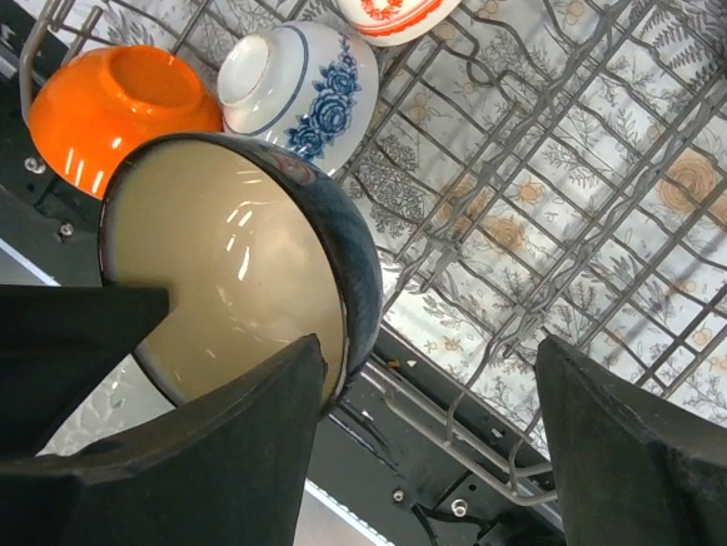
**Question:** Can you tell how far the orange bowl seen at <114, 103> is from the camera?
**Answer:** That's 329 mm.

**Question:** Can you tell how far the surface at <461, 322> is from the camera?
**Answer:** That's 429 mm.

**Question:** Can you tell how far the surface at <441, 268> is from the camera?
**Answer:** That's 413 mm.

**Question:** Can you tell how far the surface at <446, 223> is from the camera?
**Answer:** That's 417 mm.

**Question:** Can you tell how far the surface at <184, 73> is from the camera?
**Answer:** That's 357 mm.

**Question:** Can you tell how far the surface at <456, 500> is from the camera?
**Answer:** That's 452 mm.

